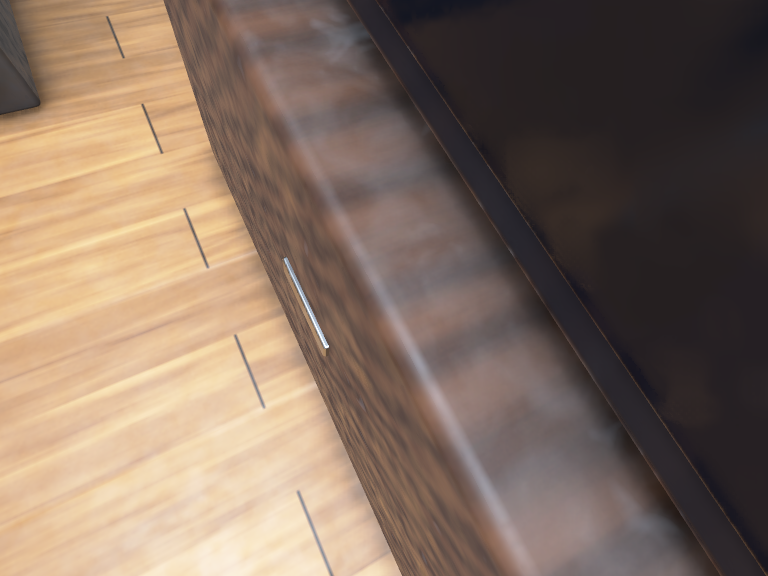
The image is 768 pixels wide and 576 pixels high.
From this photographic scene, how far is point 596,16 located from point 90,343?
770mm

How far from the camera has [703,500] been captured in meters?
0.145

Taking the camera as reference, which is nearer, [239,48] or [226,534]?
[239,48]

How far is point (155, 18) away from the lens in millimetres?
947

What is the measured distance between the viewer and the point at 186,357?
68.2cm

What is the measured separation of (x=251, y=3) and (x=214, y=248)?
1.795 ft

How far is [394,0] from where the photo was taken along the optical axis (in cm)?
19.0

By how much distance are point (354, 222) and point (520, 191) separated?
0.086 meters

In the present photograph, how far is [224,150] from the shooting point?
1.913 feet

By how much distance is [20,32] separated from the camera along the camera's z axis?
0.880m

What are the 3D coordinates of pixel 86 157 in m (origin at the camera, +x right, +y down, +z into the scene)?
(-0.543, -0.238, 0.792)

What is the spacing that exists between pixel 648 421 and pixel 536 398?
49mm

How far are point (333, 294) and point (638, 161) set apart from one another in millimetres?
190

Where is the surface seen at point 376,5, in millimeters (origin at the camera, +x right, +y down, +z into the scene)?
(-4, -139, 213)

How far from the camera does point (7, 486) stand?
23.01 inches

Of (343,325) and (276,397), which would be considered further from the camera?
(276,397)

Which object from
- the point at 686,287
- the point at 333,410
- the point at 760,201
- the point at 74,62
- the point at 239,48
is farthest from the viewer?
the point at 74,62

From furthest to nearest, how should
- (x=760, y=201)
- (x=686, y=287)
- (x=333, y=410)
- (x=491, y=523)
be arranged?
(x=333, y=410), (x=491, y=523), (x=686, y=287), (x=760, y=201)

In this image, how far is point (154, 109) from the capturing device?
33.64 inches

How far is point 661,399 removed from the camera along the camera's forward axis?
0.140 m

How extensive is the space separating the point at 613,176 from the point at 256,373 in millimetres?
646

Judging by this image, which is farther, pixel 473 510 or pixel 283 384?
pixel 283 384

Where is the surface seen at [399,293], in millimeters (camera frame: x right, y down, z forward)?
(7, 3, 206)
